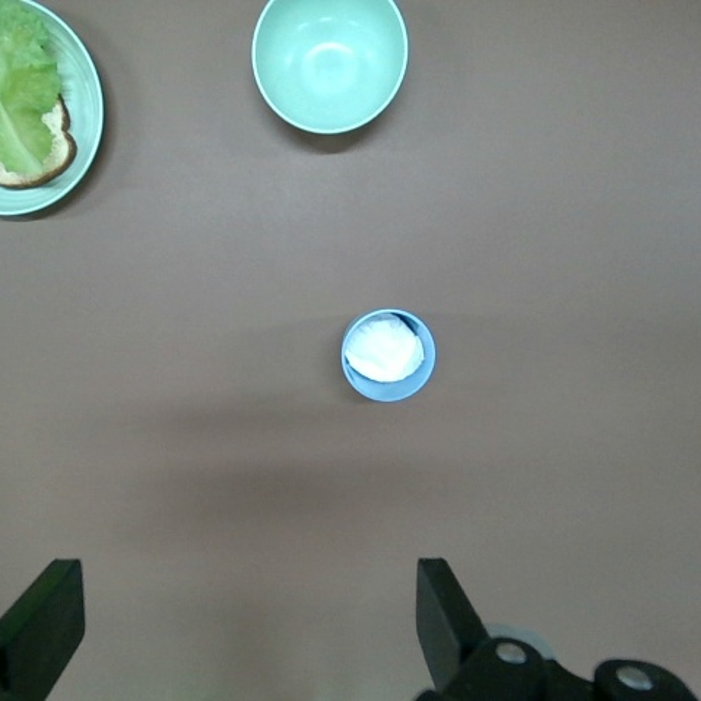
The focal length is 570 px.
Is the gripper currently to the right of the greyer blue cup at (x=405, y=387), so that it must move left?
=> No.
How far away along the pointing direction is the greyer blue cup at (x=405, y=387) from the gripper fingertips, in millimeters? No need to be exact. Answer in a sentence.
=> The along-axis distance from the fingertips to the greyer blue cup at (x=405, y=387) works out to 389 mm.
